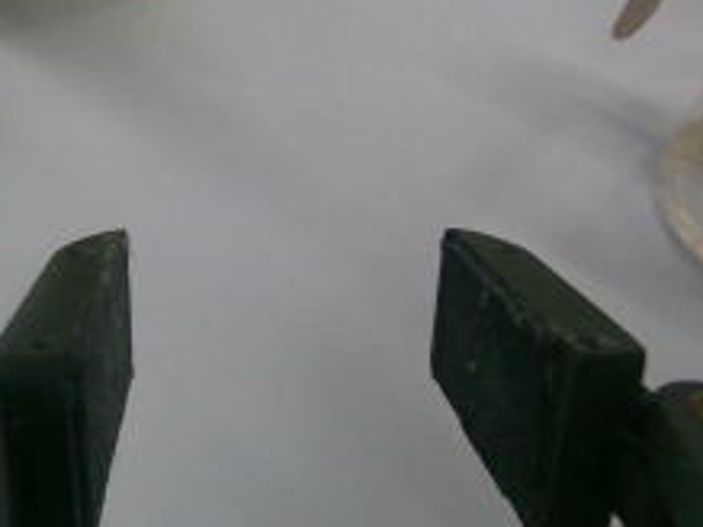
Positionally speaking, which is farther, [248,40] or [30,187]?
[248,40]

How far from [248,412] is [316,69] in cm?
13.4

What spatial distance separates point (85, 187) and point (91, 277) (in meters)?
0.150

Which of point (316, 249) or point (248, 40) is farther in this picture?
point (248, 40)

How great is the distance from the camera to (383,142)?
0.780 feet

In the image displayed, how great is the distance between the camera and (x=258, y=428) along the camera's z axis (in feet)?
0.588

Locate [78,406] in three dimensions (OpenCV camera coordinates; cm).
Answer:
(-2.8, 1.5, 6.9)

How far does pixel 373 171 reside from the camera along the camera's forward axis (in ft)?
0.756

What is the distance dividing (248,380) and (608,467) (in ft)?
0.394

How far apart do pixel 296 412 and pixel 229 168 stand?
0.088 m

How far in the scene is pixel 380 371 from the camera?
0.627 ft

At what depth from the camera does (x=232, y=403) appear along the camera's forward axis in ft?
0.600

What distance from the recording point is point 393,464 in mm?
177

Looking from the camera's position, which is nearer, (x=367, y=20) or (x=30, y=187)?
(x=30, y=187)

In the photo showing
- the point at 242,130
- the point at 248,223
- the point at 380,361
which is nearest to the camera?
the point at 380,361

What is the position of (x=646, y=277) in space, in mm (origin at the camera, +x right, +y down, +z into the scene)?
(81, 4, 213)

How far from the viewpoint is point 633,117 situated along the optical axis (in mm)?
250

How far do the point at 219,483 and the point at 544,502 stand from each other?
107 mm

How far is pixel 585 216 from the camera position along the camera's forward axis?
8.85 inches

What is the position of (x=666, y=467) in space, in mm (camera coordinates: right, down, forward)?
(29, 19, 71)

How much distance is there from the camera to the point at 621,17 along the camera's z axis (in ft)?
0.761

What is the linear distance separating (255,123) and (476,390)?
16.6 centimetres

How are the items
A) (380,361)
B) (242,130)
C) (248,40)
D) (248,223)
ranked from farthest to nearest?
1. (248,40)
2. (242,130)
3. (248,223)
4. (380,361)
